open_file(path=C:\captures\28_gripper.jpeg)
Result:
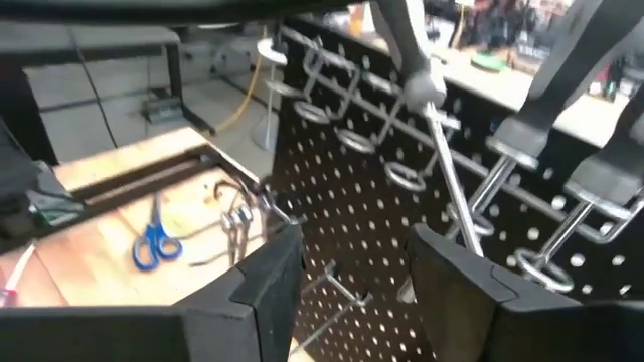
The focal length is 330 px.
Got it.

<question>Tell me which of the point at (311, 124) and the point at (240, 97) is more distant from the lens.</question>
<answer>The point at (240, 97)</answer>
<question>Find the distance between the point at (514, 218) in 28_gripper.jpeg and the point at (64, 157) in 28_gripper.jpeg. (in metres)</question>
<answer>Around 2.179 metres</answer>
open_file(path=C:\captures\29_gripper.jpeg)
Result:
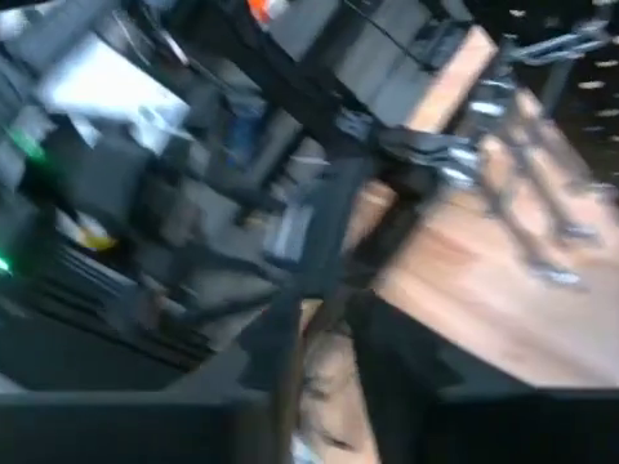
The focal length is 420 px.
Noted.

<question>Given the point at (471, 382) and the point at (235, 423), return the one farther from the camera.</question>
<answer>The point at (471, 382)</answer>
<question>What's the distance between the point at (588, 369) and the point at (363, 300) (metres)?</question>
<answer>Around 0.342 metres</answer>
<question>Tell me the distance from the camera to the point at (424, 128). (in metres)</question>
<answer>Around 0.669 metres</answer>
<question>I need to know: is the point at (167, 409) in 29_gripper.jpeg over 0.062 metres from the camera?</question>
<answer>No</answer>
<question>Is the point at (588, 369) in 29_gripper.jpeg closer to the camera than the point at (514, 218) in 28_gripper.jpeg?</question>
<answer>No</answer>
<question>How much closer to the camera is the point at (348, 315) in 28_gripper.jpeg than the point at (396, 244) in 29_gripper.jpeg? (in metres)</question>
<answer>0.243 metres</answer>
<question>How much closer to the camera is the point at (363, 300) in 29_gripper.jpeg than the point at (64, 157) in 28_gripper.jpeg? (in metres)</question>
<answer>1.642 metres</answer>
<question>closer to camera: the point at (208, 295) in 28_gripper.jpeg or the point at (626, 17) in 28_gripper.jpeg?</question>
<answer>The point at (208, 295) in 28_gripper.jpeg</answer>
